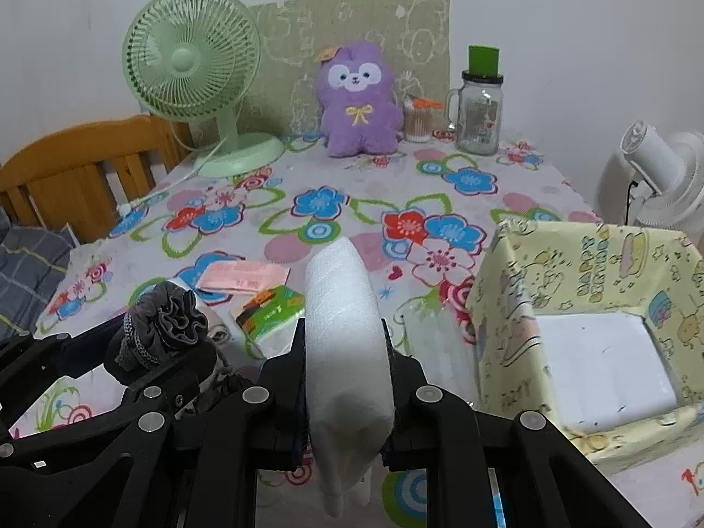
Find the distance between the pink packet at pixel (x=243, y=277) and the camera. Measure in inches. 12.7 in.
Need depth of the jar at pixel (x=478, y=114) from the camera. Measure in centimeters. Depth: 49.7 cm.
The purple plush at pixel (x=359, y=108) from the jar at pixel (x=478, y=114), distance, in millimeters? Straight line: 199 mm.
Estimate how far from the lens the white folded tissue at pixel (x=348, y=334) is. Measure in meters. 0.084 m, roughly.
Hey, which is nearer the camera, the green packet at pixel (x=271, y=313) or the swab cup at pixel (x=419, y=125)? Closer: the green packet
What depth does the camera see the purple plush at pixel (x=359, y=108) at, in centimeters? Around 52.4 cm.
